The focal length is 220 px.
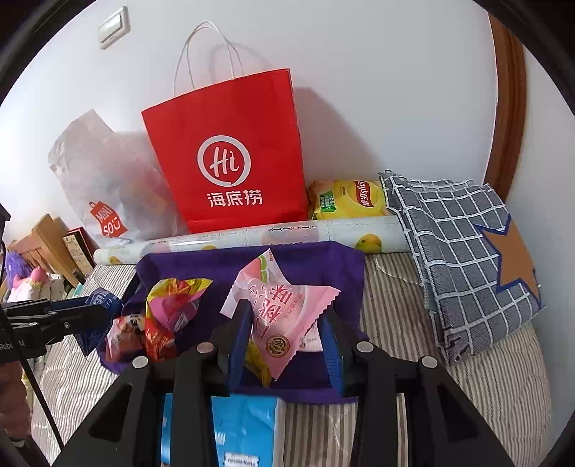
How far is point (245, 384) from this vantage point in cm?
20.4

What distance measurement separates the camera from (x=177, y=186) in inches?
13.05

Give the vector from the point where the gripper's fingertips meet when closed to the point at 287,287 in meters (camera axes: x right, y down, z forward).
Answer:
(0.001, -0.016, -0.010)

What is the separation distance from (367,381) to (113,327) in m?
0.286

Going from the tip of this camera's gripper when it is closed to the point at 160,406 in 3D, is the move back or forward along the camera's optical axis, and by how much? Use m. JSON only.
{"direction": "back", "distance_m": 0.071}

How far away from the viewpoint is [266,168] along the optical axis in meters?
0.296

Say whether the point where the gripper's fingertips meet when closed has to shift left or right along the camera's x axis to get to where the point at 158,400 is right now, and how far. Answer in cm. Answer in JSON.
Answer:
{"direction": "left", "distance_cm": 4.8}

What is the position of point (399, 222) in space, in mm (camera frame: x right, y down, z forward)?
(178, -43, 311)

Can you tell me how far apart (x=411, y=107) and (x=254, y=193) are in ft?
1.085

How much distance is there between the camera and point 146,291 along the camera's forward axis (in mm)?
310

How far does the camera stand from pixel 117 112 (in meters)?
0.308

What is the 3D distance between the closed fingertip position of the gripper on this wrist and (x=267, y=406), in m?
0.091

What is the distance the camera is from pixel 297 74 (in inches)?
11.17

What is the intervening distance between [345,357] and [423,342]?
21.3cm

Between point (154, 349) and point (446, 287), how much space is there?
34.9cm

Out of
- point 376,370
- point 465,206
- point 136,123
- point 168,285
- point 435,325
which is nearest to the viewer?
point 376,370

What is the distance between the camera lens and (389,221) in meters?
0.314

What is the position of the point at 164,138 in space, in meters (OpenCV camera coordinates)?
(-0.179, -0.168, 0.266)

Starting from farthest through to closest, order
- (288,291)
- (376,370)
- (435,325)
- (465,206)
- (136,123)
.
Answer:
(136,123) > (465,206) > (435,325) > (288,291) > (376,370)

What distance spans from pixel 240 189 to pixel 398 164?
312 millimetres

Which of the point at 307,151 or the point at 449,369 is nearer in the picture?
the point at 449,369

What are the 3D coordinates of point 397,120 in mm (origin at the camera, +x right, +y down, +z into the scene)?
(209, -240, 319)

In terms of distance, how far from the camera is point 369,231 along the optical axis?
31.0 centimetres

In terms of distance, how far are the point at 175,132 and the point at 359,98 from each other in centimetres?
30.5

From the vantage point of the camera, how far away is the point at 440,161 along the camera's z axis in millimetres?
356

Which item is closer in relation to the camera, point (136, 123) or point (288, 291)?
point (288, 291)
